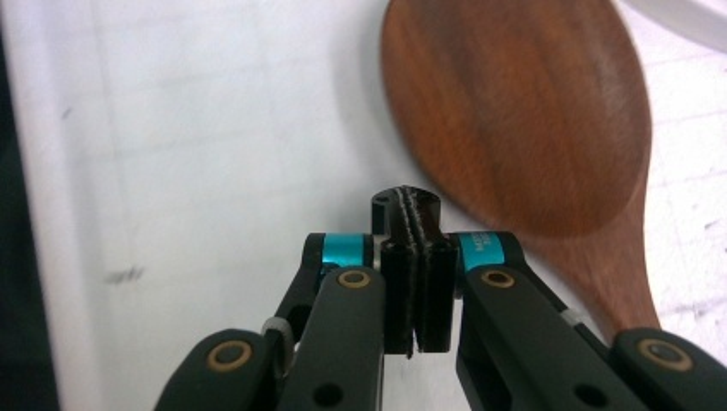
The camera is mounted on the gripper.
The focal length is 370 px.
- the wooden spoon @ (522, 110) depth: 0.115 m
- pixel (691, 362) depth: 0.050 m
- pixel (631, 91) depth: 0.117 m
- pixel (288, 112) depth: 0.111 m
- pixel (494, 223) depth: 0.100 m
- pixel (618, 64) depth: 0.117 m
